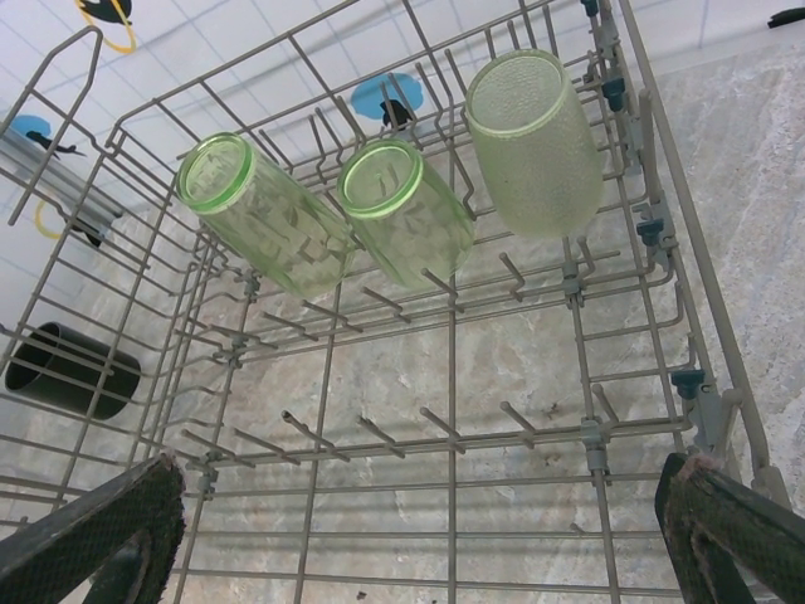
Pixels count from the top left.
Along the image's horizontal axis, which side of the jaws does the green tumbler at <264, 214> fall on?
Left.
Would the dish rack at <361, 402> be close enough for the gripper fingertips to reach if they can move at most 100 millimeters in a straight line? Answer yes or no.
No.
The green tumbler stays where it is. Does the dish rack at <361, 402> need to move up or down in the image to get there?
Up.
